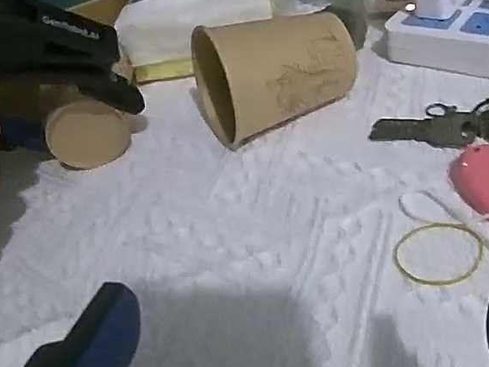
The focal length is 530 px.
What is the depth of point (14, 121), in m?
0.32
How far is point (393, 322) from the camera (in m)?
0.20
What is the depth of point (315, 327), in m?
0.21
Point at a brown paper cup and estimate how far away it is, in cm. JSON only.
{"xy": [266, 72], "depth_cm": 28.9}
